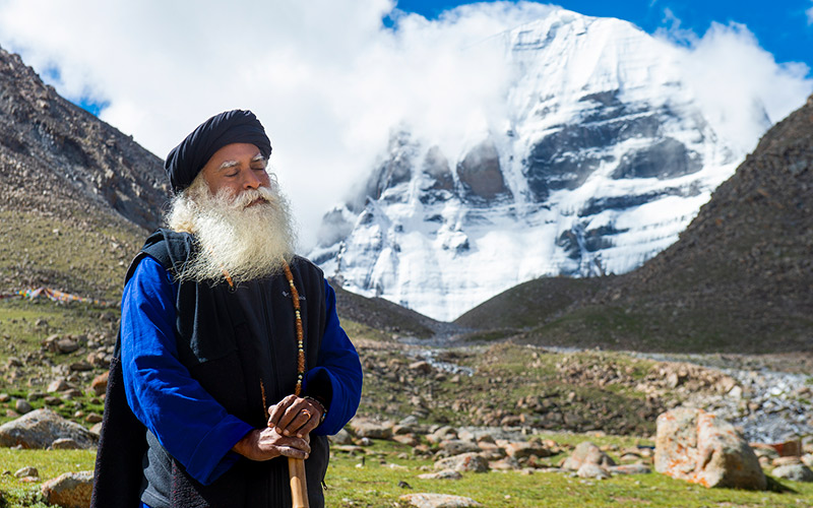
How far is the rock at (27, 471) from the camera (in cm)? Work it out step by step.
Endpoints: (14, 473), (38, 472)
Real size: about 24.7 cm
Size in the image = sqrt((38 - 14)^2 + (473 - 472)^2) = 24 px
Focal length: about 670 px
Depth = focal length * real size / size in the image = 670 * 24.7 / 24 = 689.5 cm
